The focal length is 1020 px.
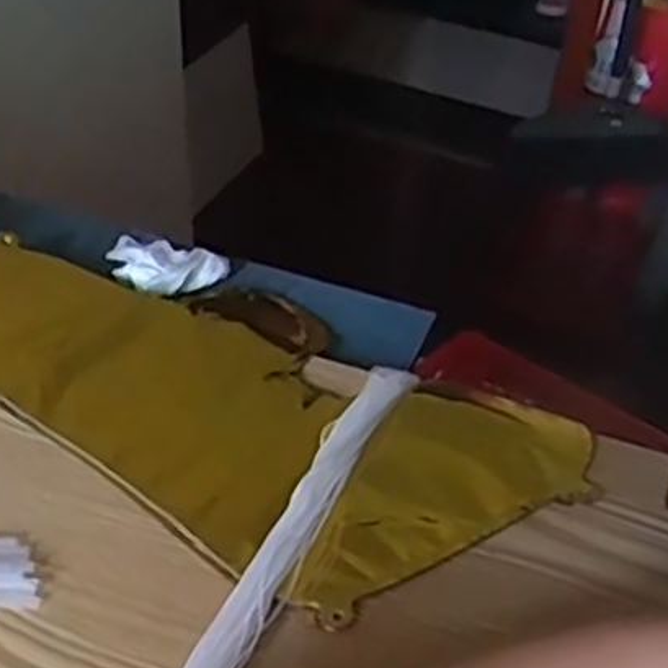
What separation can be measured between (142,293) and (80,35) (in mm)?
1095

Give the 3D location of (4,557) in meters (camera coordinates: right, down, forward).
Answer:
(-0.164, 0.111, 0.504)

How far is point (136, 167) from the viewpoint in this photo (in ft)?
6.089

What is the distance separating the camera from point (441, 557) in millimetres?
523

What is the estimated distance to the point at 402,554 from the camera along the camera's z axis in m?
0.521

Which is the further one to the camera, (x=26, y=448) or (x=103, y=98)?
(x=103, y=98)

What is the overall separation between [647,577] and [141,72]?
53.79 inches

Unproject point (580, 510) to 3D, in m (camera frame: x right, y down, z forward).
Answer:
(0.136, 0.097, 0.556)

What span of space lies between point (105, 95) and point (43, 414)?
1245mm

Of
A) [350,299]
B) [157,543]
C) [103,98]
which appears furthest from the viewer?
[103,98]

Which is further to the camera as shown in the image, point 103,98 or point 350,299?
point 103,98

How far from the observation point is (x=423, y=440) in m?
0.575

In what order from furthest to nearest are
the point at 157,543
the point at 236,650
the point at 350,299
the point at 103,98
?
the point at 103,98 → the point at 350,299 → the point at 157,543 → the point at 236,650

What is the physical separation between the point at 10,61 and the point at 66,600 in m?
1.379

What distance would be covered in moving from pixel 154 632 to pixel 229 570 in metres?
0.049

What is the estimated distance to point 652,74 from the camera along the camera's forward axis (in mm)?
2334

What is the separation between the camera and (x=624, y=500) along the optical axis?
56.3 centimetres

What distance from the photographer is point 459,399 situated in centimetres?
62.2

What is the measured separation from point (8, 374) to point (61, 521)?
0.120 m

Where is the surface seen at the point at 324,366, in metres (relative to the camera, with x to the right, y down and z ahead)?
(-0.006, 0.021, 0.636)

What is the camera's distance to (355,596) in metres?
0.498

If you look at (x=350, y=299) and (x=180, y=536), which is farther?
(x=350, y=299)

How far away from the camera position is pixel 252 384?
61.6cm
